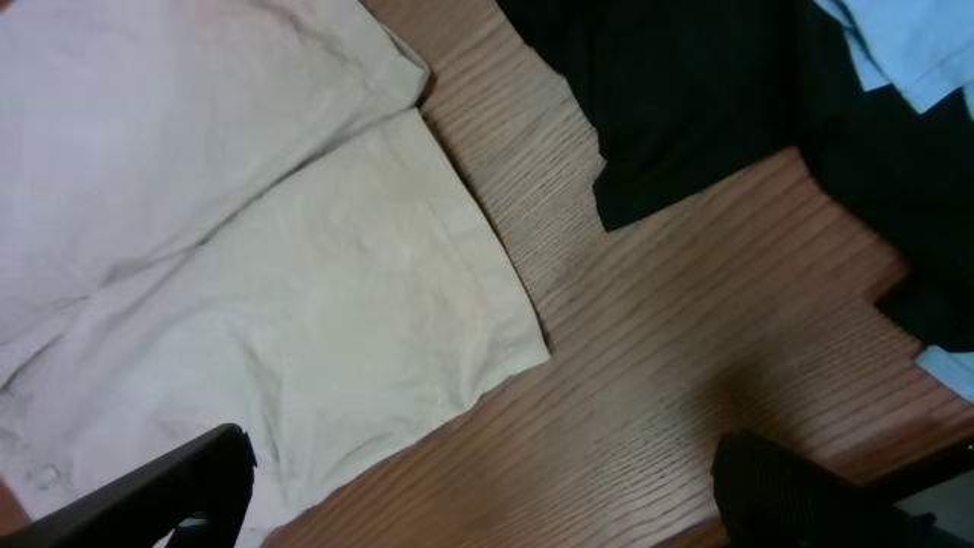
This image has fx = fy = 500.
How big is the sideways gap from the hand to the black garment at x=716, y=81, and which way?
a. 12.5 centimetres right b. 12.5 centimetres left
a
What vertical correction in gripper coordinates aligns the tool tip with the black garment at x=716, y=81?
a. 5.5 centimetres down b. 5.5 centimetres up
b
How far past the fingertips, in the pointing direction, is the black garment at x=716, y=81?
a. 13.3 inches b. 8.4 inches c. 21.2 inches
b
